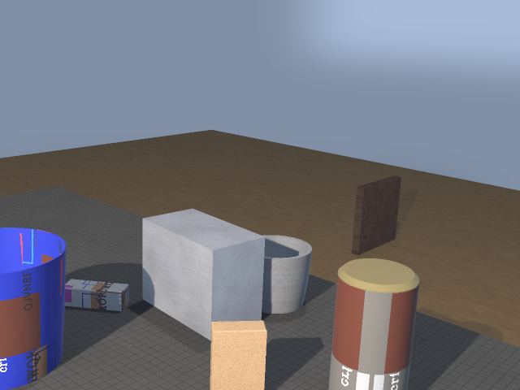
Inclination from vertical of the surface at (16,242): 3 deg
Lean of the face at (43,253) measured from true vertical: 3 deg
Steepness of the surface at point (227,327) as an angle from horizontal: 2 deg
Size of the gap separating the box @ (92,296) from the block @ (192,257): 17 millimeters
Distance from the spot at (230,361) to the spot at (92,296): 234 millimeters
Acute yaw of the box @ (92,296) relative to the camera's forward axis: 83 deg
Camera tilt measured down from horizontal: 15 deg
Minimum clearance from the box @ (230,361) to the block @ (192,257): 91 millimeters
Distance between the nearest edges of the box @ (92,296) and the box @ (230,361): 184 millimeters
